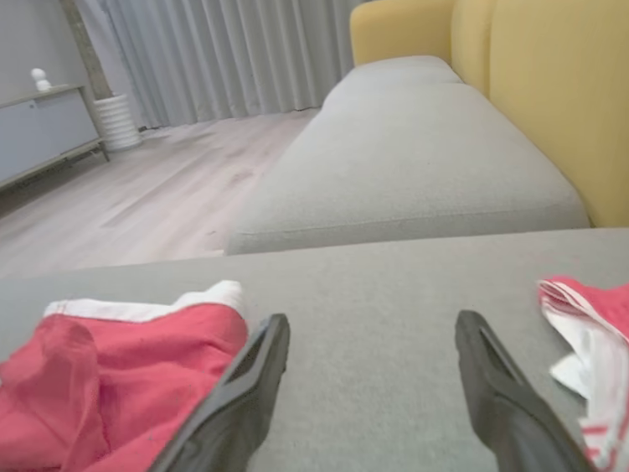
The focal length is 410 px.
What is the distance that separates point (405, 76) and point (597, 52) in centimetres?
118.8

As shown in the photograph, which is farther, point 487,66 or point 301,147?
point 487,66

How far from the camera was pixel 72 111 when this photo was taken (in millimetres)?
2788

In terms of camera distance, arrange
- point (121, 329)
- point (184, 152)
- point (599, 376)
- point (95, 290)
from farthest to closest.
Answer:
point (184, 152) > point (95, 290) > point (121, 329) > point (599, 376)

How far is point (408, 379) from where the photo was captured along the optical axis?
0.805 ft

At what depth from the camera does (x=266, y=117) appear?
11.591 feet

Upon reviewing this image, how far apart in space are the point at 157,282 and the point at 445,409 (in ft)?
1.073

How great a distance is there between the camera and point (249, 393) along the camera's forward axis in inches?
3.11

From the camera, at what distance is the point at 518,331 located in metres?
0.264

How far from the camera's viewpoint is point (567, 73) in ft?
2.267

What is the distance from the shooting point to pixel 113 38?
3.762 meters

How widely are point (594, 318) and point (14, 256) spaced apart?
2019 millimetres

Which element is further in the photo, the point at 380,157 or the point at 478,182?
the point at 380,157

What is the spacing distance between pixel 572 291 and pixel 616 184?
0.376 meters

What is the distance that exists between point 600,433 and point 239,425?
0.622 ft

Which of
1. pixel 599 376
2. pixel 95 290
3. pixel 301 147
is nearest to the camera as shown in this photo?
pixel 599 376

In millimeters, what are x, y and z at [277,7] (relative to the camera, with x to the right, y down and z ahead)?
(-262, -1707, 3401)

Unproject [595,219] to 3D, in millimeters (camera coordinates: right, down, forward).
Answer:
(408, -27, 562)

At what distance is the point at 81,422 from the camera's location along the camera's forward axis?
21.3 cm

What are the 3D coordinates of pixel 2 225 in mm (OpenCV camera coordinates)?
(-1475, -39, 2137)

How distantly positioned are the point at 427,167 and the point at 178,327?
514 millimetres

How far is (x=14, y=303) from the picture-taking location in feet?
1.549
